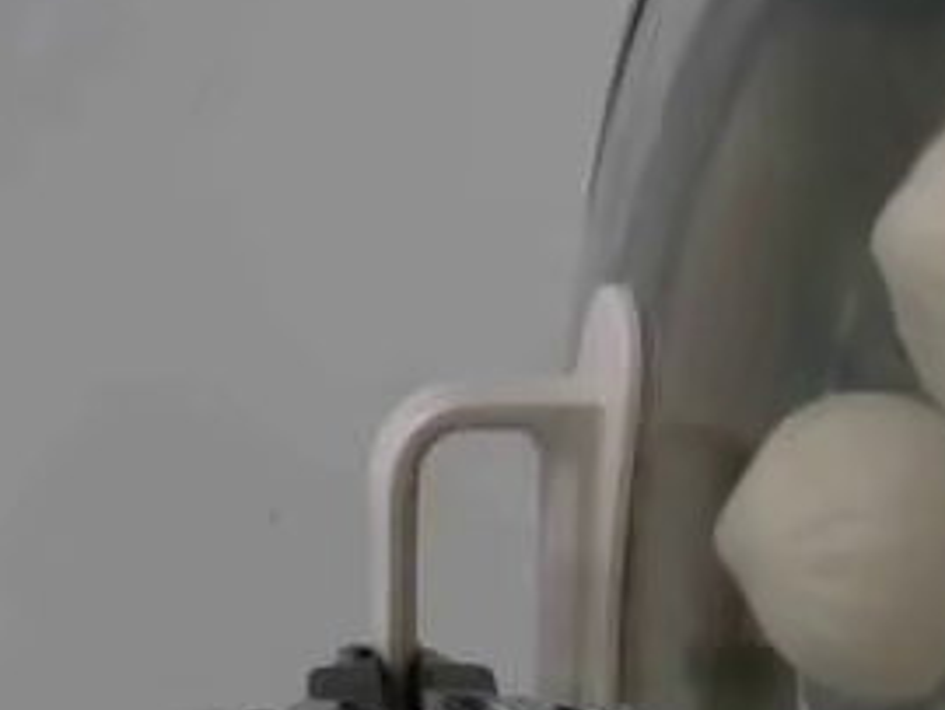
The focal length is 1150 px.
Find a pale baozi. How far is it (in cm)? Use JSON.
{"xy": [852, 529], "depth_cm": 27.3}
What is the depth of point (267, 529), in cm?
56.0
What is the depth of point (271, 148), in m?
0.53
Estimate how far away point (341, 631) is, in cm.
57.1
